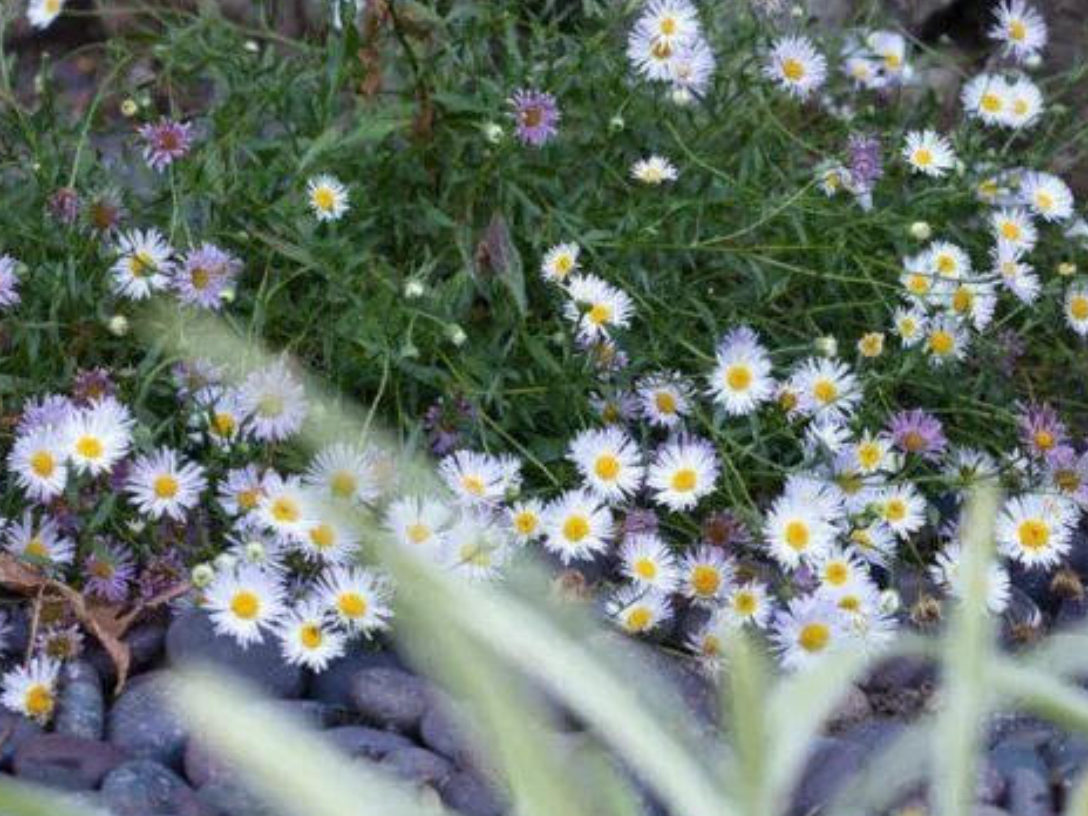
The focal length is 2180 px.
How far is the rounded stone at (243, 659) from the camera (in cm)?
201.0
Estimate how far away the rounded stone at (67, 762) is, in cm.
182.9
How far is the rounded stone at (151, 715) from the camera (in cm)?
189.9
